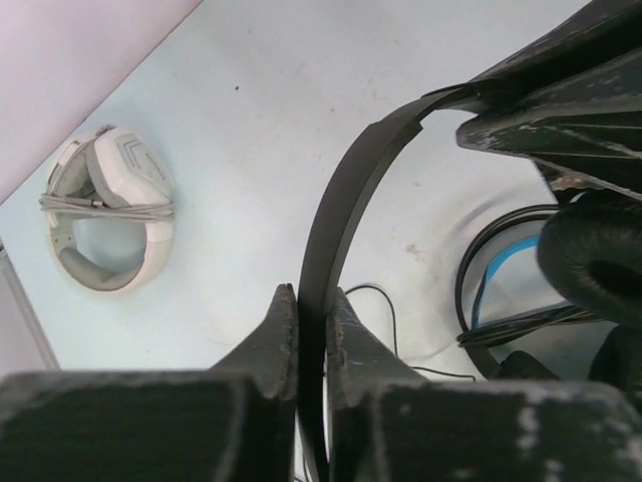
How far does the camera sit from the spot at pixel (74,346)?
60.8 cm
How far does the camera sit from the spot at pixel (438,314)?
45.6 cm
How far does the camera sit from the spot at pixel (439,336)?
45.4 cm
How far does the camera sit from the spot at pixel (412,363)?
46.1 cm
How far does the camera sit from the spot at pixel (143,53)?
60.2 cm
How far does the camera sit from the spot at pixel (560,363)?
41.6 cm
